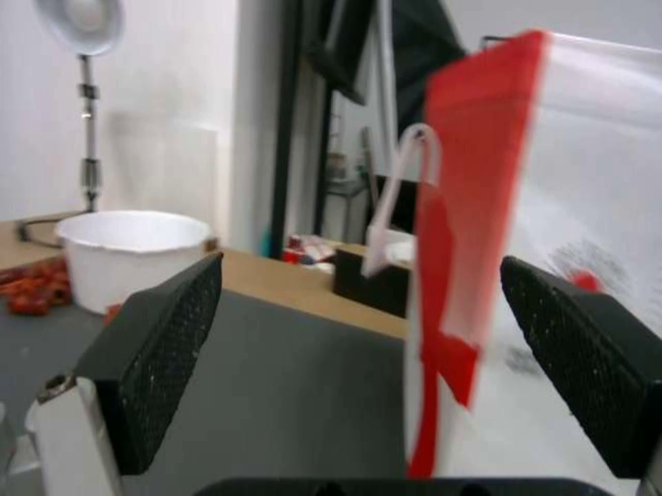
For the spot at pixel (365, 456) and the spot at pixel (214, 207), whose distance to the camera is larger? spot at pixel (214, 207)
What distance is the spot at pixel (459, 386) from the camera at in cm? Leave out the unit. 20.1
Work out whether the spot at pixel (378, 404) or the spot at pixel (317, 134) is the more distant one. spot at pixel (317, 134)
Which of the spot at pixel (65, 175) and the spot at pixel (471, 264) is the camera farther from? spot at pixel (65, 175)
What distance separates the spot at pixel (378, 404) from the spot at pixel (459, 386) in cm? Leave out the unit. 24.3
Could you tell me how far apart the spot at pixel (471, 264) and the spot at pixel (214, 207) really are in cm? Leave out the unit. 76.7
